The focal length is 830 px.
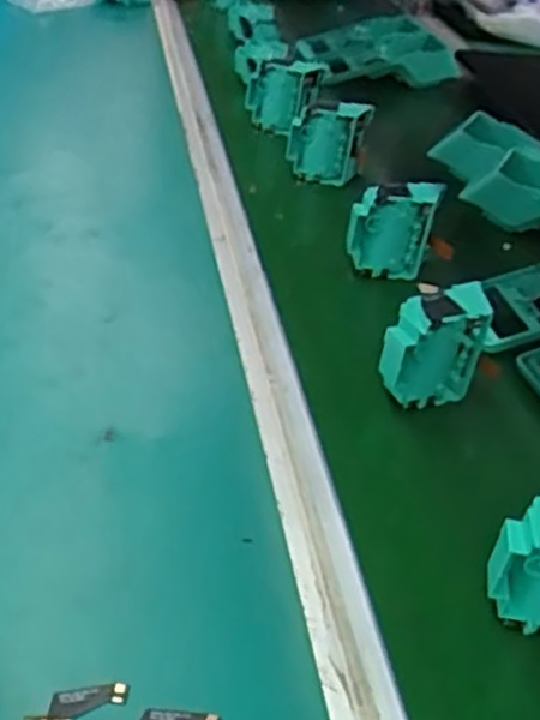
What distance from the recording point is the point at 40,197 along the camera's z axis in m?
0.773

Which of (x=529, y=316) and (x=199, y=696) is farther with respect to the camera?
(x=529, y=316)

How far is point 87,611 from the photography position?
1.342ft

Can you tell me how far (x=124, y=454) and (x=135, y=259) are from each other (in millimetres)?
240

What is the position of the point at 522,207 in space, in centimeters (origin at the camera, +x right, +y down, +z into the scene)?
(24.4, -14.7, 81.9)

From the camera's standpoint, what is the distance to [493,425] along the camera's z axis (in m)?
0.571

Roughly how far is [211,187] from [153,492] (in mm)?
419

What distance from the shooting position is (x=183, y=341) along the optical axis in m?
0.606

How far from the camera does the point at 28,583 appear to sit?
415mm

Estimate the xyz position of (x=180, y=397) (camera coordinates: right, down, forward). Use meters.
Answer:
(-0.060, 0.026, 0.553)

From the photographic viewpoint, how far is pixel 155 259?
2.294 ft

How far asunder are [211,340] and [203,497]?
16.1cm

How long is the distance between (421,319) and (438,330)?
16 mm

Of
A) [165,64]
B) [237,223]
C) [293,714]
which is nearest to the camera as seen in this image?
[293,714]

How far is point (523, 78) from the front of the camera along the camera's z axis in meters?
1.132

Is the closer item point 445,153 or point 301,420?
point 301,420

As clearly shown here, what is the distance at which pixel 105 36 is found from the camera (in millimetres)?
1161

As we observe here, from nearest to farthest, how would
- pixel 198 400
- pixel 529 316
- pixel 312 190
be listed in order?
1. pixel 198 400
2. pixel 529 316
3. pixel 312 190

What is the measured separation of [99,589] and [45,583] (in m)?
0.028

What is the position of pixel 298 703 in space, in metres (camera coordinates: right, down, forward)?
(0.013, 0.161, 0.377)

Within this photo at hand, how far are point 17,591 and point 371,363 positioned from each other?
294 millimetres

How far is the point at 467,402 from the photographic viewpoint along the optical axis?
58.4 centimetres
